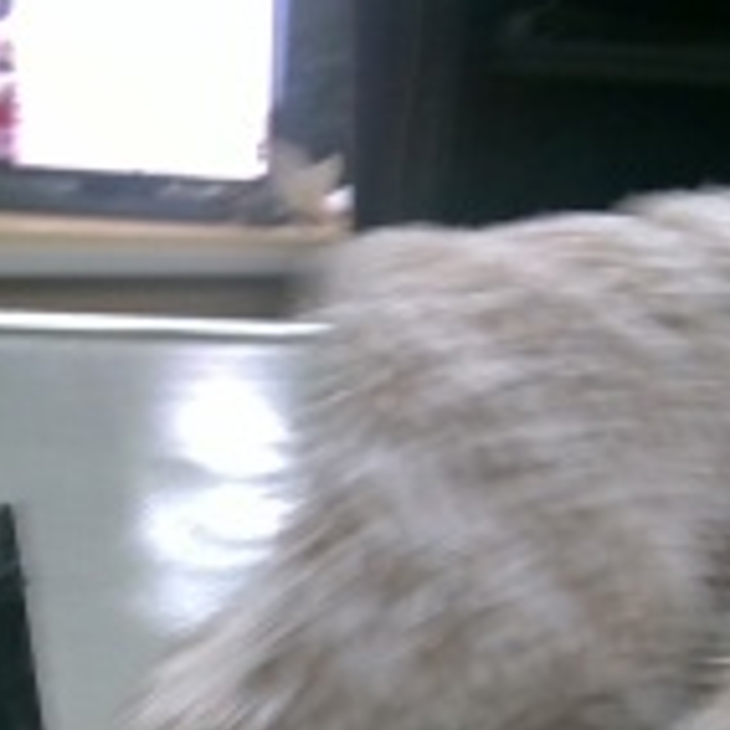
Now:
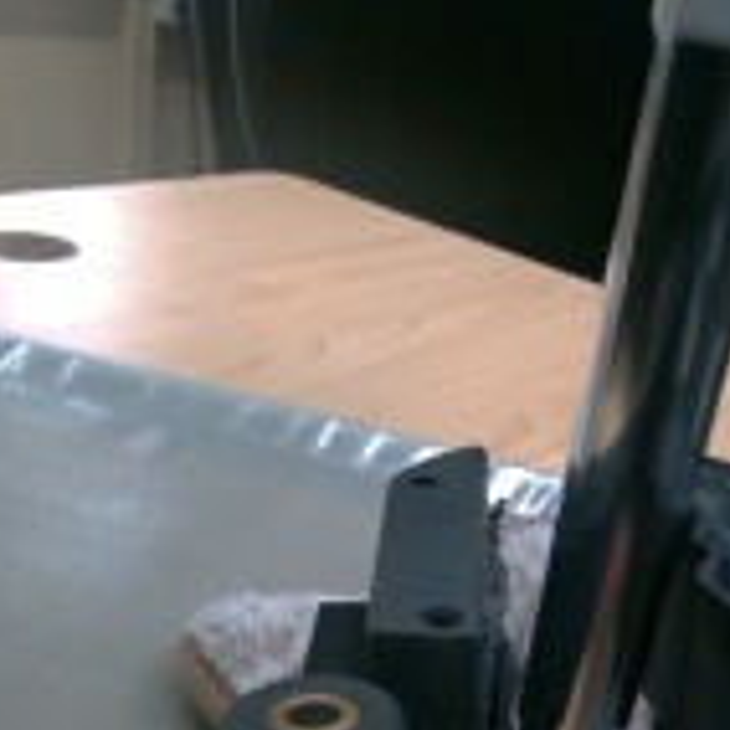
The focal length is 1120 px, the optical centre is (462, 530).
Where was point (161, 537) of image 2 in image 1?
out of view
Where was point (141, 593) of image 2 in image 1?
out of view
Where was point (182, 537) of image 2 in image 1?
out of view
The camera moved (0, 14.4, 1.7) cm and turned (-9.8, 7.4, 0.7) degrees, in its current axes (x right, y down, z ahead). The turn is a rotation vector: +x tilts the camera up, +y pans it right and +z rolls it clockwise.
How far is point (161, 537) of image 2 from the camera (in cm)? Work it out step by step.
In image 1: out of view, so can't triangulate
Estimated depth ≈ 32.4 cm
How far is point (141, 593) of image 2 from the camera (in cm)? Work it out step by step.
In image 1: out of view, so can't triangulate
Estimated depth ≈ 29.7 cm
